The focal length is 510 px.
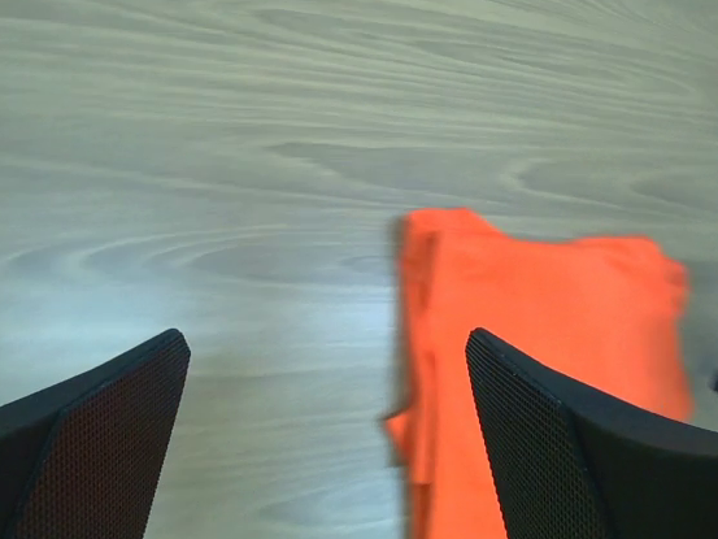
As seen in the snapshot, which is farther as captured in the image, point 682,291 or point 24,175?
point 682,291

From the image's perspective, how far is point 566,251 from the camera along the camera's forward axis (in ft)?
1.227

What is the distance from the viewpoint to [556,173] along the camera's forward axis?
1.326 feet

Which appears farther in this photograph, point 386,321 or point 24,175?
point 386,321

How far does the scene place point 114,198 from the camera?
290 millimetres

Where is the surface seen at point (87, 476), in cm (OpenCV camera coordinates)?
(-5.0, 3.8, 9.1)

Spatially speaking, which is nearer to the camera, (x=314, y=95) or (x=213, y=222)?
(x=213, y=222)

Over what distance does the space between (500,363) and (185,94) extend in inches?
10.71

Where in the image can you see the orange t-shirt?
[536, 351]

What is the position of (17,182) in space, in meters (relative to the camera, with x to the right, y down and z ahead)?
(-0.188, -0.048, 0.274)

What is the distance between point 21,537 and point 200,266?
235mm

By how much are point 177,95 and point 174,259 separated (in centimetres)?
10.3

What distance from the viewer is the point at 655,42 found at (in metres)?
0.468

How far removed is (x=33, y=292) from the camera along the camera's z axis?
268mm

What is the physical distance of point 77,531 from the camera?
0.288 feet

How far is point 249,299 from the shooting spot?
1.008 ft

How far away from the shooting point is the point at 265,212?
0.319m

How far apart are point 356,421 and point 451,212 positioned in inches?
6.18
